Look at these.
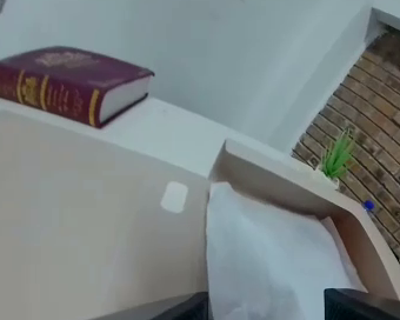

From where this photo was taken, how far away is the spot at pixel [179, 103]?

0.659 m.

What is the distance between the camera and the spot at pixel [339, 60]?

0.582 m.

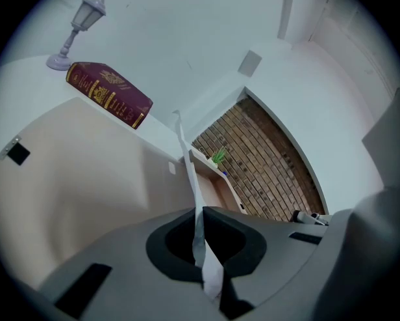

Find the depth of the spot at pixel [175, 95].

0.596 m.

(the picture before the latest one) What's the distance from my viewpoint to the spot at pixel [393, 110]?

0.446 m.

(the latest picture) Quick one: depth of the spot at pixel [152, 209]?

0.126 m.

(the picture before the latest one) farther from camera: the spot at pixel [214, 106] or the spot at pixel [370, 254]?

The spot at pixel [214, 106].

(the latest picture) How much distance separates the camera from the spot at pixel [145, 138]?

0.215 m.

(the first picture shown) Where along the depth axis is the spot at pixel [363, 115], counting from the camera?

0.551 m.

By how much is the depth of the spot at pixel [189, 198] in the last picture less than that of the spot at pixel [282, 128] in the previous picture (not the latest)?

0.539 m.

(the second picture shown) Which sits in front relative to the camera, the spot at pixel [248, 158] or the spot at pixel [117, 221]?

The spot at pixel [117, 221].

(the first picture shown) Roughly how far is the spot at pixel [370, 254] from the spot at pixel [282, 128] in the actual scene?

0.716 m.

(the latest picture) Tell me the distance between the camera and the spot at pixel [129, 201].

0.106 m.

